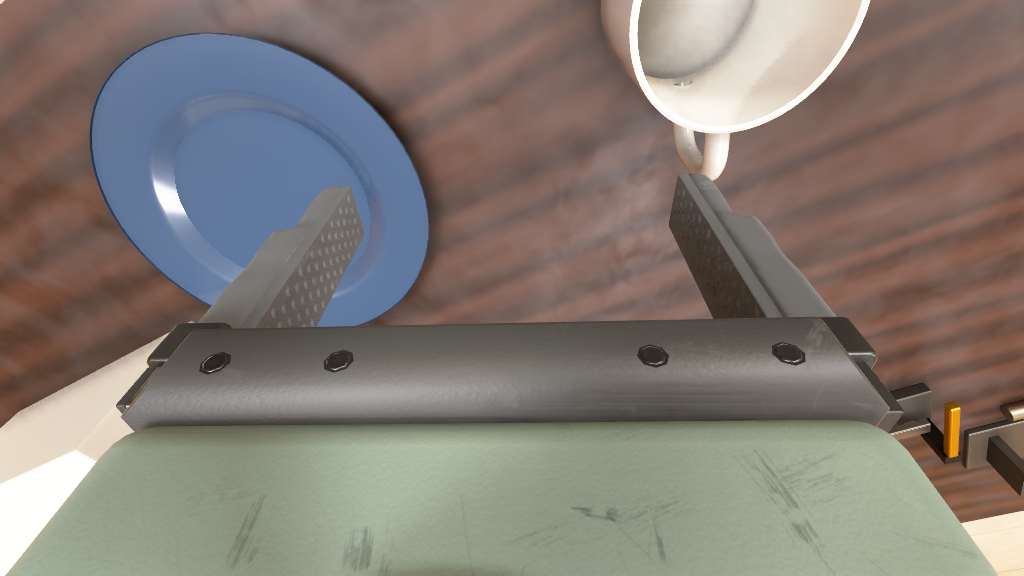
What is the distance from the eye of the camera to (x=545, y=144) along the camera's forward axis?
0.987ft

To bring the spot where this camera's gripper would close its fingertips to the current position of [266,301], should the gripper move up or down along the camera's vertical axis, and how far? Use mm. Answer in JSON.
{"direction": "down", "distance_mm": 32}

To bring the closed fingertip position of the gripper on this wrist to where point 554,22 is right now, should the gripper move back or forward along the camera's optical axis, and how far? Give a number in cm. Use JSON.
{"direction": "forward", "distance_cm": 9.9}

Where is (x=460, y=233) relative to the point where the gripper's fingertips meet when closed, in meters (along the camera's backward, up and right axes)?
(-0.179, 0.012, -0.039)

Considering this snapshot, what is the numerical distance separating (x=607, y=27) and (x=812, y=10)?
0.091 m

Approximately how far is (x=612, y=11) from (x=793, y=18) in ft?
0.278

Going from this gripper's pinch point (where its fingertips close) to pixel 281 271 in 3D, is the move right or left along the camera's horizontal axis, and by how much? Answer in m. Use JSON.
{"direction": "left", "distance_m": 0.060}

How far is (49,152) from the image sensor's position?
30.7cm

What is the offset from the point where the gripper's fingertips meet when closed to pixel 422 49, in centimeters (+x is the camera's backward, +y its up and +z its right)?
(-10.7, 11.2, -5.3)

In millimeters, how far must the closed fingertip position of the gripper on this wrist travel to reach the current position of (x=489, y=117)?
153

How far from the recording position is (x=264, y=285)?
0.369 feet

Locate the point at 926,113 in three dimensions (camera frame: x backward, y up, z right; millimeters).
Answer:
(-287, 110, 261)

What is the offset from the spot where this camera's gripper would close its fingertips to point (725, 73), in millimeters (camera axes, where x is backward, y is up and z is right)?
(-85, 87, 115)

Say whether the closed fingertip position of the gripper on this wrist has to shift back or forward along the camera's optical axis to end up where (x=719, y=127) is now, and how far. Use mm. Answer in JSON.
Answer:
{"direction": "forward", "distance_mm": 39}

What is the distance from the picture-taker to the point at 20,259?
14.09 inches

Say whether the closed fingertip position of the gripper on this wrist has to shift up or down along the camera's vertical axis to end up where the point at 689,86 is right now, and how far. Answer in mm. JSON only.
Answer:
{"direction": "up", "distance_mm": 83}

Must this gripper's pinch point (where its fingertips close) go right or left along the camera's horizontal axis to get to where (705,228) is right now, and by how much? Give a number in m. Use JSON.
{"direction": "right", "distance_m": 0.055}

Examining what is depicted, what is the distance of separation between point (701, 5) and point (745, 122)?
96 millimetres

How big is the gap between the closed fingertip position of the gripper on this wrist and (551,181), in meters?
0.163

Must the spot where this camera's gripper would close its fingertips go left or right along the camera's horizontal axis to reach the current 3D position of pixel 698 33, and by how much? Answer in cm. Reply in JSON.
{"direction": "right", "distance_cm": 10.5}
